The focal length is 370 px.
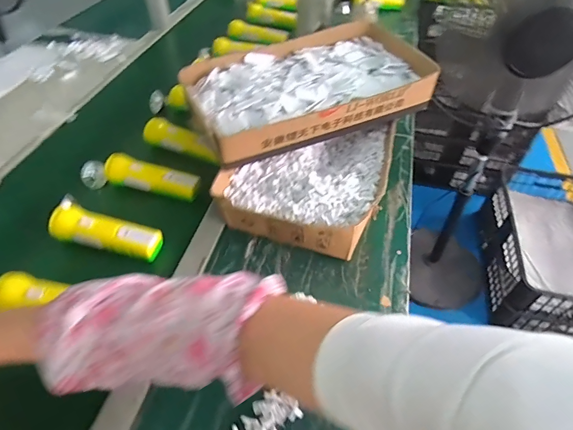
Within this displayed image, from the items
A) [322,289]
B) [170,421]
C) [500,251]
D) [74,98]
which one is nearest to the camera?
[170,421]

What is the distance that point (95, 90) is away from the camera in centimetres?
88.7

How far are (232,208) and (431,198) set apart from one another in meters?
1.238

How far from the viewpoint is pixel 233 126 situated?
0.574 metres

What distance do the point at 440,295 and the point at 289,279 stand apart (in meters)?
1.003

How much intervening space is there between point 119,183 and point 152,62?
57.4cm

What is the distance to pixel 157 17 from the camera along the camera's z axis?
42.70 inches

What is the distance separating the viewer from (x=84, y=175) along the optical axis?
0.664m

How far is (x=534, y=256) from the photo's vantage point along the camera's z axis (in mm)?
1363

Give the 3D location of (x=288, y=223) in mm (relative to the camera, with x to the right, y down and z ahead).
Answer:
(3, 13, 533)

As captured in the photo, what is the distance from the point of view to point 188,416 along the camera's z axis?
0.409m

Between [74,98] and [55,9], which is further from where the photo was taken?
[55,9]

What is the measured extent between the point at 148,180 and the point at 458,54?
46.07 inches

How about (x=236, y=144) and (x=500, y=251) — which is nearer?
(x=236, y=144)

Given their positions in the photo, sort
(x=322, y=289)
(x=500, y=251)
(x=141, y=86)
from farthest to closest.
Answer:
(x=500, y=251) > (x=141, y=86) > (x=322, y=289)

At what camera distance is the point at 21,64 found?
93.0 centimetres

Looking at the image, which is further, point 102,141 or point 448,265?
point 448,265

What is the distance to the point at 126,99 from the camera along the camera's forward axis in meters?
0.965

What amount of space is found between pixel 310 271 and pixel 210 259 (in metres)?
0.155

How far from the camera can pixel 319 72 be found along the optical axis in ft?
2.249

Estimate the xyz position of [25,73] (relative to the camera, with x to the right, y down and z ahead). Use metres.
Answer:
(-0.648, -0.351, 0.914)

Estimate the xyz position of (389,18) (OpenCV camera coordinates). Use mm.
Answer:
(348, -668, 1247)

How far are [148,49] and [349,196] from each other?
812 mm
